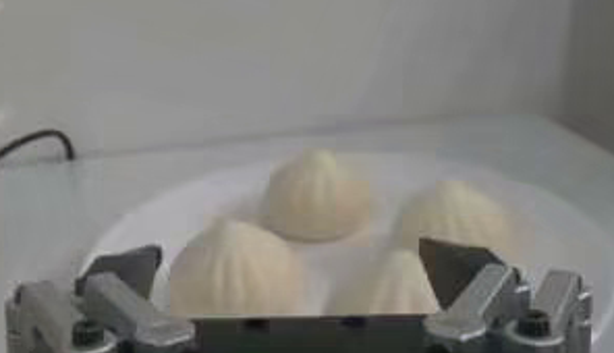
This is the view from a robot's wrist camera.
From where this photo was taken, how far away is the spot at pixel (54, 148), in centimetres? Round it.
71 cm
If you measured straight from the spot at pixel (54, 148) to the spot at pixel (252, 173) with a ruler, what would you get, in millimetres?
259 mm
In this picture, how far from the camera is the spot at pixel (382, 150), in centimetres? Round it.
69 cm
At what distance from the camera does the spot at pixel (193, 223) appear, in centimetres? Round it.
52 cm
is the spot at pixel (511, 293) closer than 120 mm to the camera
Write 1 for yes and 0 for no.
0
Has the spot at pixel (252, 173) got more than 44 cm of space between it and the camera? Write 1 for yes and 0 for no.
1
